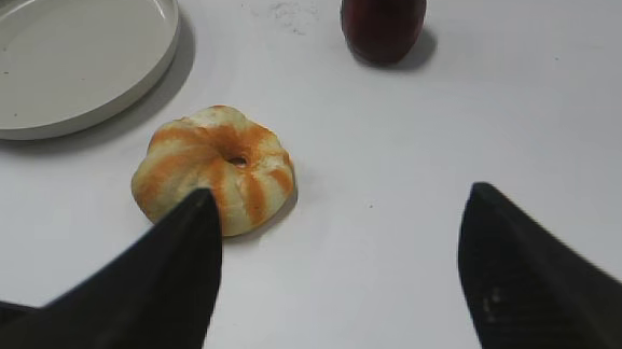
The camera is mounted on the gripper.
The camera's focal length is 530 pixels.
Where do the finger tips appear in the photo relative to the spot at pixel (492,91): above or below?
Below.
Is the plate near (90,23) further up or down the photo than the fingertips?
Up.
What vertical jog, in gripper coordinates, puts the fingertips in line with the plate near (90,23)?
Down: 4.8 centimetres.
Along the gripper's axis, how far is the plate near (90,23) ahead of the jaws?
38.6 centimetres.
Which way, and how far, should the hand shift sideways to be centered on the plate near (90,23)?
Left: 22.3 centimetres.
